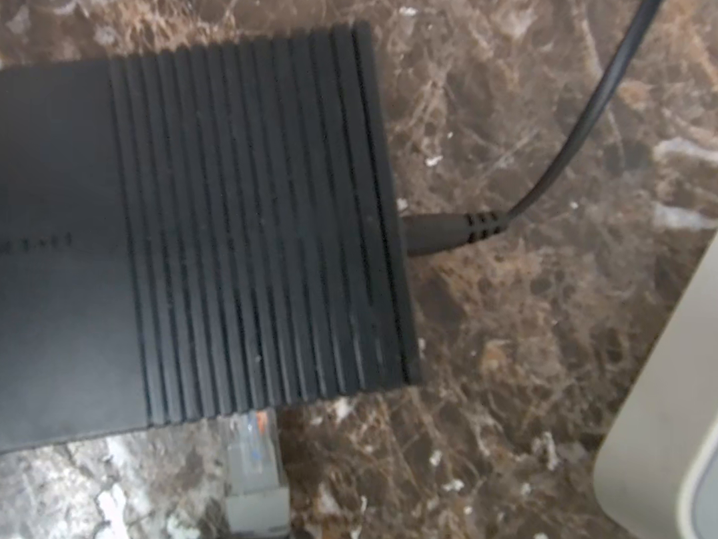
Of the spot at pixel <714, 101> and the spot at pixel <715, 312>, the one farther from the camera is the spot at pixel <714, 101>.
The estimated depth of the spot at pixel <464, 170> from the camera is 5 in.
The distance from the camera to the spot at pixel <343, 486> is 4 in.
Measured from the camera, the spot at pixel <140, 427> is 3 in away.
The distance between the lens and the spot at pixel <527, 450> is 5 in.
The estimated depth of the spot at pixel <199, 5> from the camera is 4 in.
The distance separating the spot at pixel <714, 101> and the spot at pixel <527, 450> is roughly 4 in.
